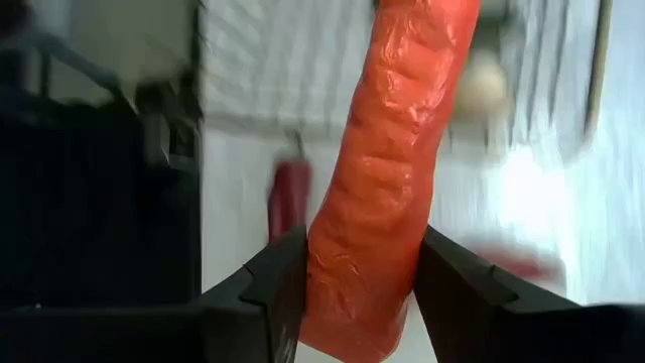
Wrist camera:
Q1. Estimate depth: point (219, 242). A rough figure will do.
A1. About 34 centimetres from the camera.

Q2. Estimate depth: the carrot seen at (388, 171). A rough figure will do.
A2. About 9 centimetres from the camera.

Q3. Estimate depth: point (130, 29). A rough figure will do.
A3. About 42 centimetres from the camera.

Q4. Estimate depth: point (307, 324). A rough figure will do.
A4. About 10 centimetres from the camera.

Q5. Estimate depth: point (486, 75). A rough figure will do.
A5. About 28 centimetres from the camera.

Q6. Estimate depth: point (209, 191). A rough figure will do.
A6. About 35 centimetres from the camera.

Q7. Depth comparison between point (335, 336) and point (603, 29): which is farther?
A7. Point (603, 29), I'd say.

